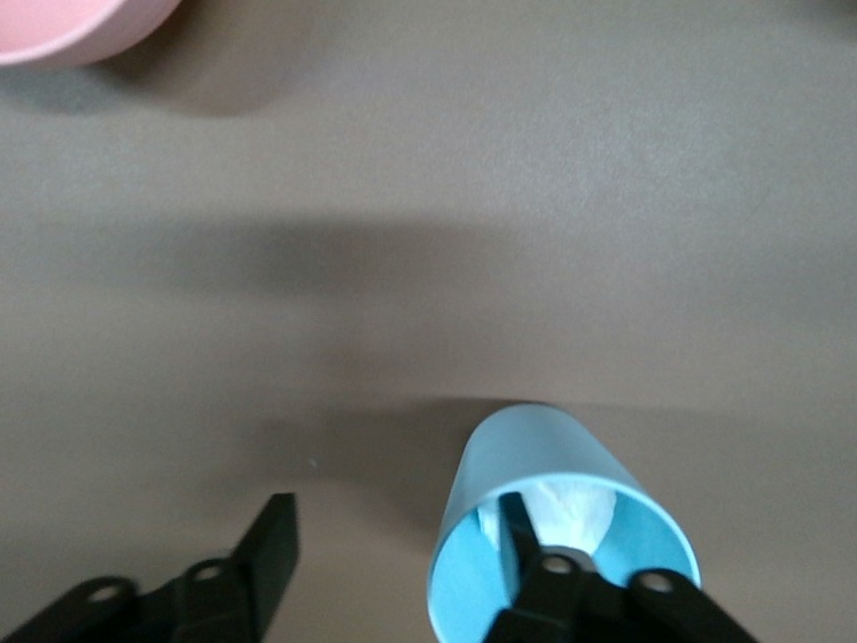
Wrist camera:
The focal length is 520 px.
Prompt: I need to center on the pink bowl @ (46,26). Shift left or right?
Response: left

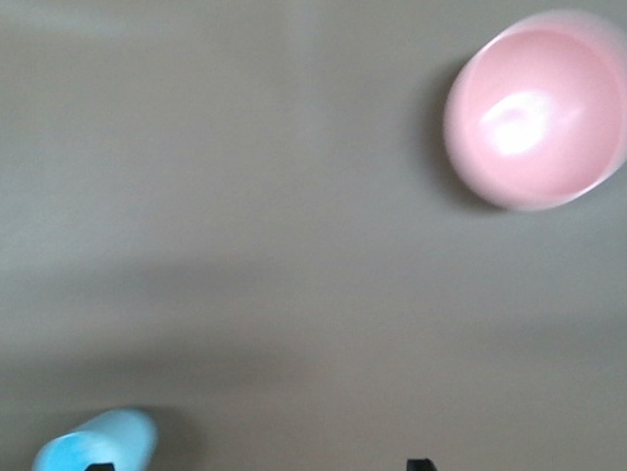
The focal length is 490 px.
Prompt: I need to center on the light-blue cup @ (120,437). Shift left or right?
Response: left

